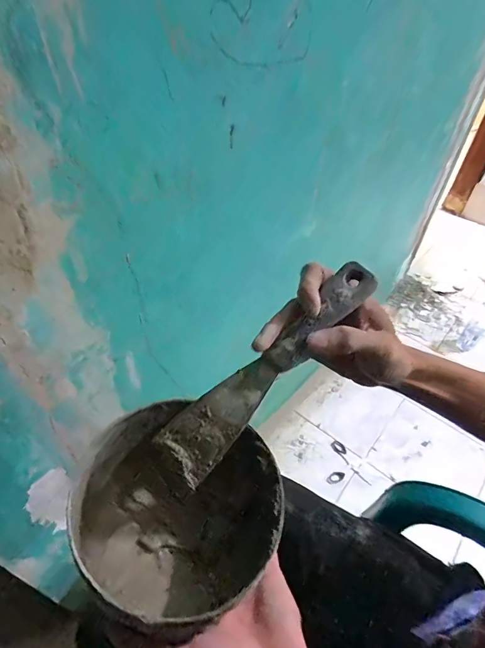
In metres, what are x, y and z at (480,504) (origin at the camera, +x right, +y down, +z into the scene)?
(0.306, 0.232, 0.484)

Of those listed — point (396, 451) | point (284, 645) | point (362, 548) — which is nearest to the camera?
point (284, 645)

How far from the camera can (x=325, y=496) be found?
41.03 inches

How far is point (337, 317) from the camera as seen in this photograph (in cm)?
27.4

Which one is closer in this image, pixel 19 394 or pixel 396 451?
pixel 19 394

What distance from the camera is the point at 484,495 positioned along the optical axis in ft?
3.724

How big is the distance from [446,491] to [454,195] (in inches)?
81.35

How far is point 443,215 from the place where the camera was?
2151 mm

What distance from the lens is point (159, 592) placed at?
0.287m

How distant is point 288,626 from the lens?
0.280 m

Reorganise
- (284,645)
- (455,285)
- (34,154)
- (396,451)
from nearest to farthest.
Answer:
(284,645)
(34,154)
(396,451)
(455,285)

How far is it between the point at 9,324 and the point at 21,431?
0.155 meters

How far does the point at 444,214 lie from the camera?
2.157 metres

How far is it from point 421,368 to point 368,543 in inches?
12.56

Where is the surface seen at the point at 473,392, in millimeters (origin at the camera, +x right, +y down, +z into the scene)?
(209, 62, 341)

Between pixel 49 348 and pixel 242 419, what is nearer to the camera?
pixel 242 419

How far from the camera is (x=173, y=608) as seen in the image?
28.3cm

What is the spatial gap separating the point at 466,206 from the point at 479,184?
128 mm

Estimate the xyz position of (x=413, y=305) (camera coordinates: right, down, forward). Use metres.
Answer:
(0.724, -0.079, 1.598)

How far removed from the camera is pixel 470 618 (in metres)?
0.425

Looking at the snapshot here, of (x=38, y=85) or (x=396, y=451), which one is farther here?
(x=396, y=451)

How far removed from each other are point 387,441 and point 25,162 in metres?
1.118

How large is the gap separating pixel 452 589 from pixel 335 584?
0.450ft
